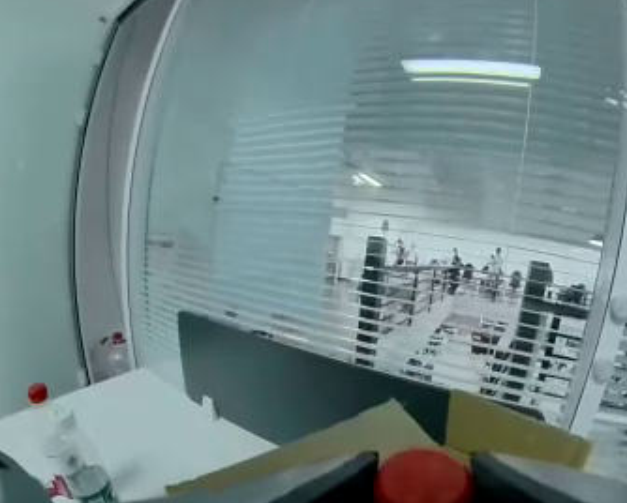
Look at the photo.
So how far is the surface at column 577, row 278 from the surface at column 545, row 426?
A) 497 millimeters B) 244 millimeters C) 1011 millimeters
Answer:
B
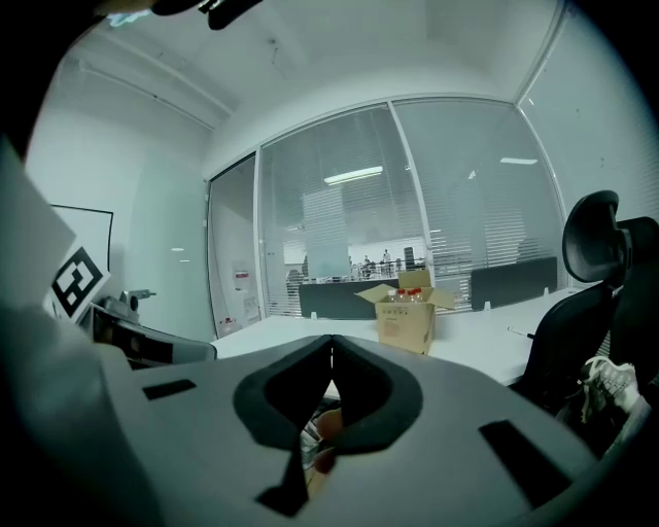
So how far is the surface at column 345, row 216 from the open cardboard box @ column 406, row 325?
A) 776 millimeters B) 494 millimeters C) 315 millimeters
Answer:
A
